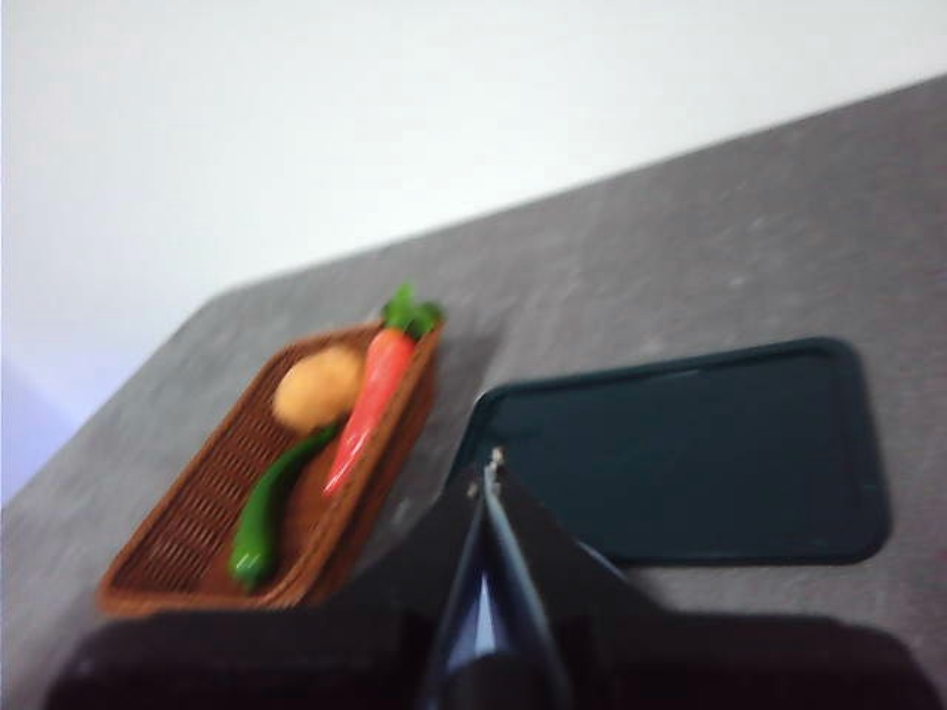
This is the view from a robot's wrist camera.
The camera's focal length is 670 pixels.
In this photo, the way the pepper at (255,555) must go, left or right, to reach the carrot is right.
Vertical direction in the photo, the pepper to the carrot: up.
